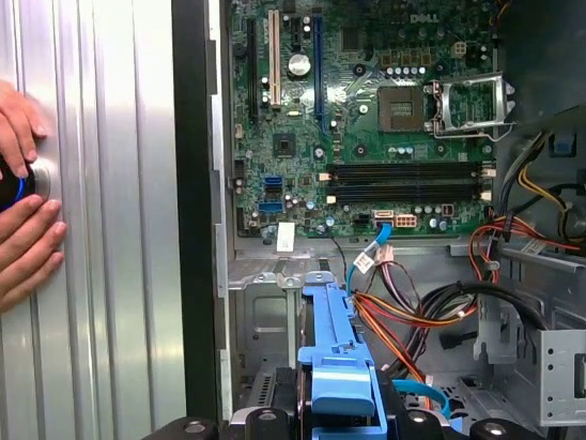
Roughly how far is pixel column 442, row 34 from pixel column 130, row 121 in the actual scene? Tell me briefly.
Going straight from pixel column 442, row 34 to pixel column 130, row 121 covers 30.7 centimeters.
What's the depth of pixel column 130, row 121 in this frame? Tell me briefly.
The range from the camera to pixel column 130, row 121 is 42.3 centimeters.
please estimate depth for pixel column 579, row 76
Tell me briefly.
The distance between the lens and pixel column 579, row 76 is 27.3 centimeters.
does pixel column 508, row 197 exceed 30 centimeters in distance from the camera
yes
